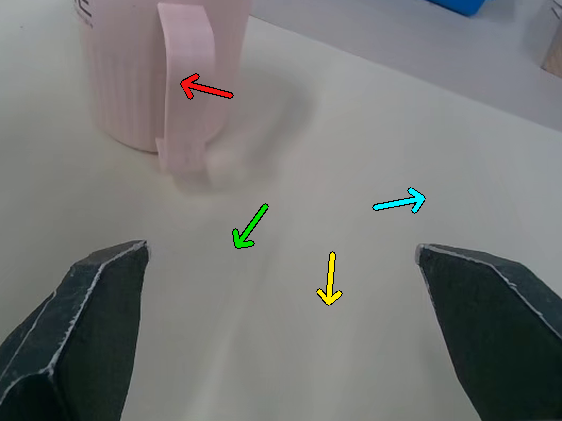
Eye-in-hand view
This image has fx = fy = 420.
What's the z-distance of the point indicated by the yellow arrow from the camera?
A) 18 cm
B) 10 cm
A

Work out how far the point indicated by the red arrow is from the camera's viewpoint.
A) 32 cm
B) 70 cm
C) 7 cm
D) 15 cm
D

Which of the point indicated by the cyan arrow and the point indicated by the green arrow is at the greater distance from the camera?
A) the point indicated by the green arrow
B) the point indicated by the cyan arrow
B

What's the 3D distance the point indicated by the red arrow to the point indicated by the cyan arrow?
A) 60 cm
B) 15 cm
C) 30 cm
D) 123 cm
B

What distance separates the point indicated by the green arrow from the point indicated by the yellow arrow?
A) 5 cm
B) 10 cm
A

